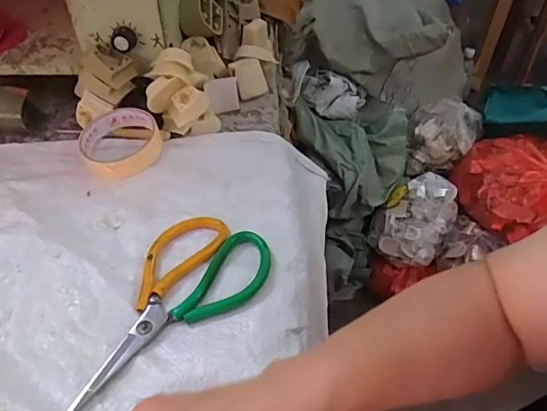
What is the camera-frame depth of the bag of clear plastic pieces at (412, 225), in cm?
115.3
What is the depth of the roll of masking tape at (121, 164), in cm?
51.0
